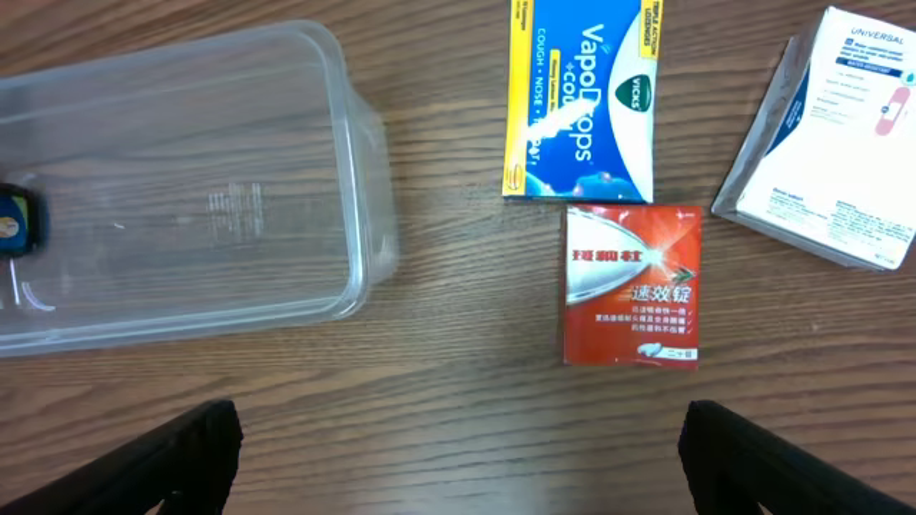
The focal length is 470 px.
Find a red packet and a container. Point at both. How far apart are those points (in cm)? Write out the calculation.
Red packet: pixel (631, 319), depth: about 24.9 cm
Container: pixel (195, 149), depth: about 31.9 cm
Offset in the image plane: about 29.5 cm
Depth offset = 31.9 - 24.9 = 7.0 cm
Distance = sqrt(offset in the image plane^2 + depth offset^2) = sqrt(29.5^2 + 7.0^2) = 30.3 cm
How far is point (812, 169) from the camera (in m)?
0.227
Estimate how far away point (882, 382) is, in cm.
25.9
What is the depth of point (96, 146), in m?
0.331
